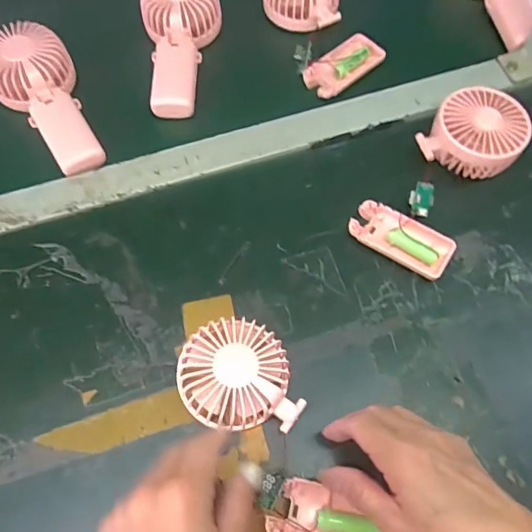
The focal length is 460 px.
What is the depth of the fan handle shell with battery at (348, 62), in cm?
51.1
